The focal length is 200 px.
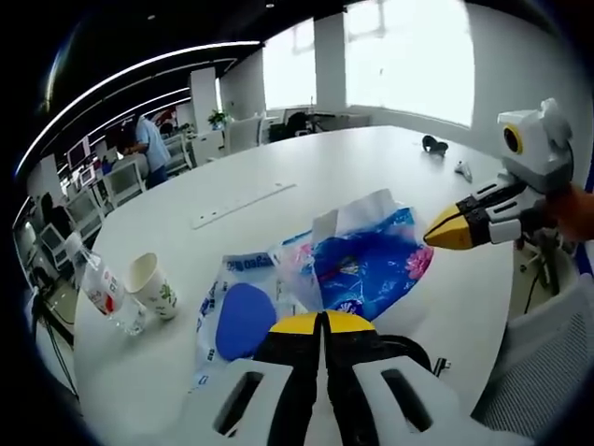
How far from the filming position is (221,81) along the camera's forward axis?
16.077ft

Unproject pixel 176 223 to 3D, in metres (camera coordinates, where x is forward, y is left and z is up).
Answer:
(0.449, 0.318, 0.000)

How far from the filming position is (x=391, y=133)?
1211 millimetres

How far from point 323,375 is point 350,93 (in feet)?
9.69

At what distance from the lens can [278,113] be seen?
3524 millimetres

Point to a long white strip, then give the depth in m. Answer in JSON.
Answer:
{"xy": [244, 205], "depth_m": 0.480}

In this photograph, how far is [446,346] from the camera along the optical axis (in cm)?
14.8

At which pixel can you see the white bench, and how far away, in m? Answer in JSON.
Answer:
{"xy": [305, 171], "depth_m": 0.623}

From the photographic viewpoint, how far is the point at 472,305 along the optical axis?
17.9 centimetres

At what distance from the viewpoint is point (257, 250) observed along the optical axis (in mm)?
337

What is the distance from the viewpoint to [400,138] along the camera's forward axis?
104.9 centimetres

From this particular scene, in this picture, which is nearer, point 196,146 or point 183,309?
point 183,309

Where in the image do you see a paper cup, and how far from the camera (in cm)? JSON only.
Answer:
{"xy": [152, 285], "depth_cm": 19.2}

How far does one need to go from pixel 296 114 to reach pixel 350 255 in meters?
2.59

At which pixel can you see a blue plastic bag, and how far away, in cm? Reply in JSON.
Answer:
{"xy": [369, 267], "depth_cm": 15.3}

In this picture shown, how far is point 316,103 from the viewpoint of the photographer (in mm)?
2759

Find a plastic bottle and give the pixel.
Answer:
(102, 288)

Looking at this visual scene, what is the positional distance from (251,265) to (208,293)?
80mm

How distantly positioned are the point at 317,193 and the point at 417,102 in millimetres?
2153

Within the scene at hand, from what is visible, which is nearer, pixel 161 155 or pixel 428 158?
pixel 428 158

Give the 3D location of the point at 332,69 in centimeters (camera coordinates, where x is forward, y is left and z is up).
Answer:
(221.9, -46.1, 224.8)

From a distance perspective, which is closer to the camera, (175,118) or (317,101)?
(317,101)
